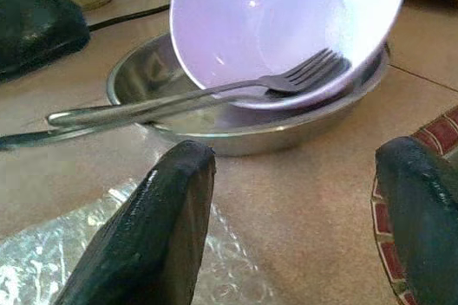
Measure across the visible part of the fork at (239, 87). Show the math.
Real size ≈ 15.0 cm
Edges: (81, 125), (337, 64)
Size in pixels = √((337 - 81)² + (125 - 64)²) = 263 px
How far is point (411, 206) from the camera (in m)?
0.077
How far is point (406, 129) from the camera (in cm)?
19.9
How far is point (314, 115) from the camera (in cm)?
16.3
